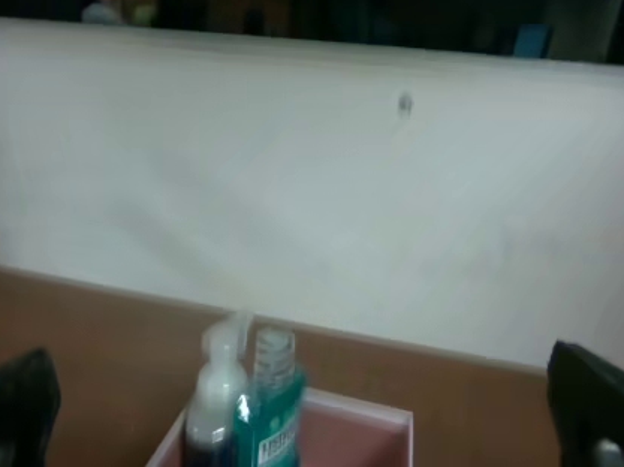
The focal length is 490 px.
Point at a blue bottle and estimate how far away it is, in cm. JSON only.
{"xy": [270, 406], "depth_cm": 37.9}
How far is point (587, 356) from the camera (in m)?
0.08
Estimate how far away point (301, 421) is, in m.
0.46
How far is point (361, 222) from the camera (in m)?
0.65
